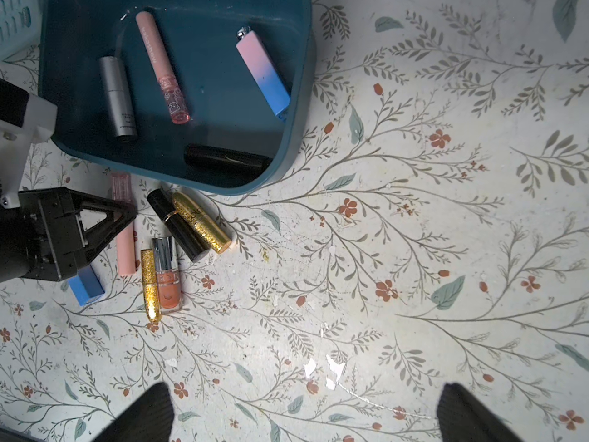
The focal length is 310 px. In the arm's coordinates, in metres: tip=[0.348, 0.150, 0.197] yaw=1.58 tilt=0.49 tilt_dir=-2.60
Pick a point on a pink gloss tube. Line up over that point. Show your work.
Pink gloss tube: at (162, 67)
Going straight down, the gripper lands at: (366, 279)
Error right in the picture ≈ -0.190 m
Error up in the picture ≈ 0.182 m
Picture right, in the arm's axes = (cos(yaw), sin(yaw)) = (cos(1.58), sin(1.58)) = (-0.009, 1.000)
Picture up, in the arm's axes = (-sin(yaw), cos(yaw)) = (-1.000, -0.009)
Move = error right × picture right + error up × picture up = -0.190 × (-0.009, 1.000) + 0.182 × (-1.000, -0.009) = (-0.180, -0.192) m
Target = tip + move = (0.348, 0.150) + (-0.180, -0.192) = (0.168, -0.042) m
Length of the move = √((-0.180)² + (-0.192)²) = 0.263 m
Lined up before the move (within 0.02 m)? 0.263 ≥ 0.02, so no
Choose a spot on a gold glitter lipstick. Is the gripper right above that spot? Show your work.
Gold glitter lipstick: at (203, 223)
Going straight down, the gripper lands at: (366, 279)
Error right in the picture ≈ -0.155 m
Error up in the picture ≈ 0.045 m
Picture right, in the arm's axes = (cos(yaw), sin(yaw)) = (cos(1.58), sin(1.58)) = (-0.009, 1.000)
Picture up, in the arm's axes = (-sin(yaw), cos(yaw)) = (-1.000, -0.009)
Move = error right × picture right + error up × picture up = -0.155 × (-0.009, 1.000) + 0.045 × (-1.000, -0.009) = (-0.044, -0.155) m
Target = tip + move = (0.348, 0.150) + (-0.044, -0.155) = (0.304, -0.005) m
Length of the move = √((-0.044)² + (-0.155)²) = 0.161 m
Lined up (within 0.02 m)? 0.161 ≥ 0.02, so no
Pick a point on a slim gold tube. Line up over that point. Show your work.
Slim gold tube: at (150, 287)
Going straight down, the gripper lands at: (366, 279)
Error right in the picture ≈ -0.219 m
Error up in the picture ≈ -0.018 m
Picture right, in the arm's axes = (cos(yaw), sin(yaw)) = (cos(1.58), sin(1.58)) = (-0.009, 1.000)
Picture up, in the arm's axes = (-sin(yaw), cos(yaw)) = (-1.000, -0.009)
Move = error right × picture right + error up × picture up = -0.219 × (-0.009, 1.000) + (-0.018) × (-1.000, -0.009) = (0.020, -0.219) m
Target = tip + move = (0.348, 0.150) + (0.020, -0.219) = (0.368, -0.069) m
Length of the move = √(0.020² + (-0.219)²) = 0.220 m
Lined up before the move (within 0.02 m)? 0.220 ≥ 0.02, so no
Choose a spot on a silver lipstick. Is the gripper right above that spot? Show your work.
Silver lipstick: at (118, 97)
Going straight down, the gripper lands at: (366, 279)
Error right in the picture ≈ -0.240 m
Error up in the picture ≈ 0.159 m
Picture right, in the arm's axes = (cos(yaw), sin(yaw)) = (cos(1.58), sin(1.58)) = (-0.009, 1.000)
Picture up, in the arm's axes = (-sin(yaw), cos(yaw)) = (-1.000, -0.009)
Move = error right × picture right + error up × picture up = -0.240 × (-0.009, 1.000) + 0.159 × (-1.000, -0.009) = (-0.157, -0.241) m
Target = tip + move = (0.348, 0.150) + (-0.157, -0.241) = (0.191, -0.091) m
Length of the move = √((-0.157)² + (-0.241)²) = 0.288 m
Lined up (within 0.02 m)? 0.288 ≥ 0.02, so no
